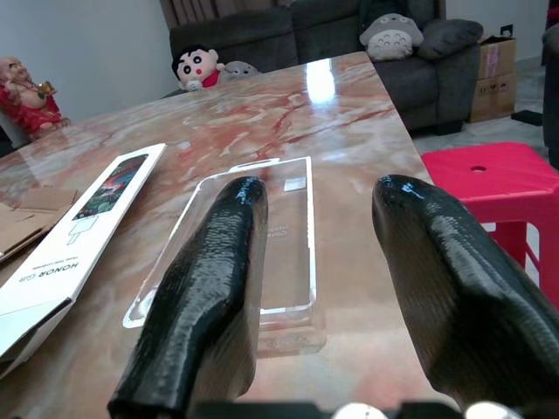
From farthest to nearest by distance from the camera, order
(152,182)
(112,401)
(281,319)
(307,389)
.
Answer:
(152,182), (281,319), (307,389), (112,401)

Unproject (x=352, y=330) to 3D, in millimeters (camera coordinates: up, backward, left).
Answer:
(-60, -169, -35)

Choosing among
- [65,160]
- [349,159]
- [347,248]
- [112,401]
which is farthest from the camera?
[65,160]

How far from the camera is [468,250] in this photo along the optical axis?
0.059 meters

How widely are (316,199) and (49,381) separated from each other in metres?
0.205

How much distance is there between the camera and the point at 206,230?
0.067 metres

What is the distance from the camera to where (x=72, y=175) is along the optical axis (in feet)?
1.713

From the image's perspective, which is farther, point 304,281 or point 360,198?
point 360,198

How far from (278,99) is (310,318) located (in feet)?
1.611

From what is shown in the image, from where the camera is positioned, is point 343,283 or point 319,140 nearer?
point 343,283

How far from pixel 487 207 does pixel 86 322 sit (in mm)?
744

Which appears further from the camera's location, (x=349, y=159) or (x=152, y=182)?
(x=152, y=182)

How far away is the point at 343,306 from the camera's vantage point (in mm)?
183

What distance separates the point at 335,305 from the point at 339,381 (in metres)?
0.042

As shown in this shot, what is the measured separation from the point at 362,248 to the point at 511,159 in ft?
2.586

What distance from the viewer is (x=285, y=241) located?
24.4 centimetres

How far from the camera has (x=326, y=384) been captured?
0.149 m

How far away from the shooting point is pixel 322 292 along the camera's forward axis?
19.5cm

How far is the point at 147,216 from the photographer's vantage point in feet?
1.101

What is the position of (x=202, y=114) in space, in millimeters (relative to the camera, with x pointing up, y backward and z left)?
(166, -648, 140)

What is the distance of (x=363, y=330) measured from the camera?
0.549 ft

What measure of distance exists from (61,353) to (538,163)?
92.4 centimetres

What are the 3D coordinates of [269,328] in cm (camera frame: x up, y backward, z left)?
(-6.3, -18.1, 0.5)
